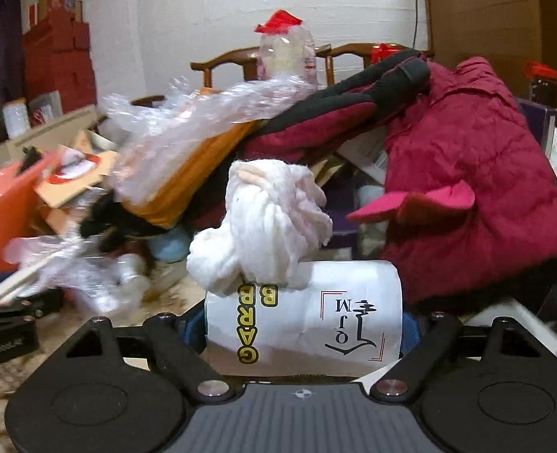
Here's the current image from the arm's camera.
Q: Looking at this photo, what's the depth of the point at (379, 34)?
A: 117.4cm.
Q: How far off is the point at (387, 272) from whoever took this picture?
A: 11.3cm.
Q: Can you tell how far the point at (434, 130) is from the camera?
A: 16.0cm.
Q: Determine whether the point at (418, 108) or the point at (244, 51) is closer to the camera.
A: The point at (418, 108).
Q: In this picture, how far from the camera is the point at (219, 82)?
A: 133.6cm.
